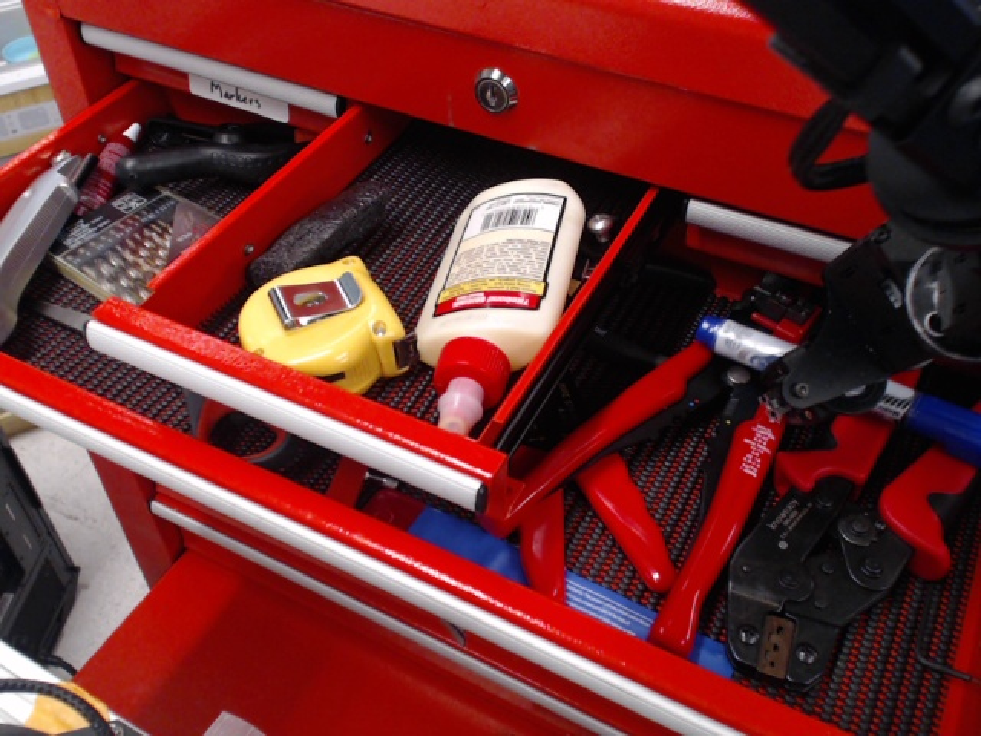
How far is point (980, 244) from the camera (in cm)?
18.1
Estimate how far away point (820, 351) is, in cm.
34.0
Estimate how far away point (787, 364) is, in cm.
35.4
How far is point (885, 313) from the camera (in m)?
0.32
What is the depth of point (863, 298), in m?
0.33
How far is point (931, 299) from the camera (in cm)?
29.7
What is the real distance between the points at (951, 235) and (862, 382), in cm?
16.2
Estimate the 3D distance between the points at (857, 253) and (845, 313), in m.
0.03
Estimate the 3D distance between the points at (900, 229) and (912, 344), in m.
0.12
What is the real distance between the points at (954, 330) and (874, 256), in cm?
3.8
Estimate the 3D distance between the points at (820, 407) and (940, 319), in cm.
6.9
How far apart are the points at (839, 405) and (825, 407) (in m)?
0.007
